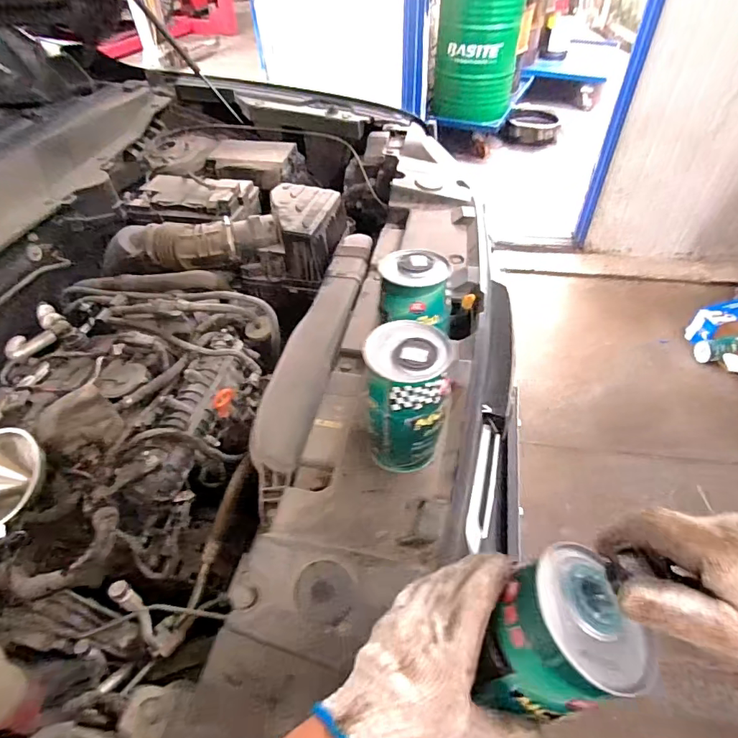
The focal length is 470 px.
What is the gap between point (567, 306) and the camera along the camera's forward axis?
220.2 cm

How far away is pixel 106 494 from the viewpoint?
0.643 meters

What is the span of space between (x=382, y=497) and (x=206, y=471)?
344 millimetres

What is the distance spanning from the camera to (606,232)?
235.3 centimetres

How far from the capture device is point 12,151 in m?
0.931

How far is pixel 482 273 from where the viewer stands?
0.843 metres

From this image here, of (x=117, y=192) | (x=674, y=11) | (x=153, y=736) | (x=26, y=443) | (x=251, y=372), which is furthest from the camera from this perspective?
(x=674, y=11)

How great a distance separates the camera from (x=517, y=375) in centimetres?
180.5

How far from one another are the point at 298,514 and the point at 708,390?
6.103 feet

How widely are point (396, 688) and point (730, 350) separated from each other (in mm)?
2176

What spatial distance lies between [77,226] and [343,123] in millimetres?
687

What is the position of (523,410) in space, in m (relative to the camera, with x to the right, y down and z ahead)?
(0.585, 0.159, 1.781)

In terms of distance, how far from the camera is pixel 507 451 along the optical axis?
0.993 meters

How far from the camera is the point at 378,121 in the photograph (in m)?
1.234

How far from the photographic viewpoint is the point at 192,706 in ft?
1.315

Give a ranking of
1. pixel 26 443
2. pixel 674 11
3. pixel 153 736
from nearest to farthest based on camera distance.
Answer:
pixel 153 736, pixel 26 443, pixel 674 11

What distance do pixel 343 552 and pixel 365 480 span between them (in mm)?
103

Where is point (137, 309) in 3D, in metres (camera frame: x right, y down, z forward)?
(-0.449, -0.115, 0.912)

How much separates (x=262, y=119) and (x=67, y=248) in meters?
0.621

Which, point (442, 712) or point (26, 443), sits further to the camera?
point (26, 443)

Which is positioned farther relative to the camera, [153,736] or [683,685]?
[683,685]

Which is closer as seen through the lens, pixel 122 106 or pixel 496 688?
pixel 496 688

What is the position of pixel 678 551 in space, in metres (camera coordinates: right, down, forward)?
(0.177, 0.105, 0.270)
